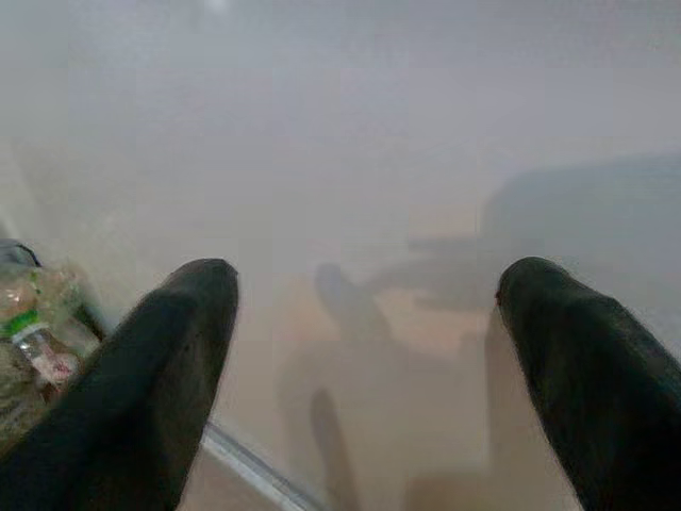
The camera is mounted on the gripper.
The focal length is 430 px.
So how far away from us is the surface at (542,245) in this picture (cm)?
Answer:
10.7 centimetres
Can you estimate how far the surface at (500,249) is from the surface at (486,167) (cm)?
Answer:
2.3 centimetres
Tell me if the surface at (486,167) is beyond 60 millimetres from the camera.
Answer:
Yes
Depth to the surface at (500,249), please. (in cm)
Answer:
11.4 centimetres
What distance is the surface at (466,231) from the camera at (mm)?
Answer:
118 millimetres
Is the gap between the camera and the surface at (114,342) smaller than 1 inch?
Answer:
No
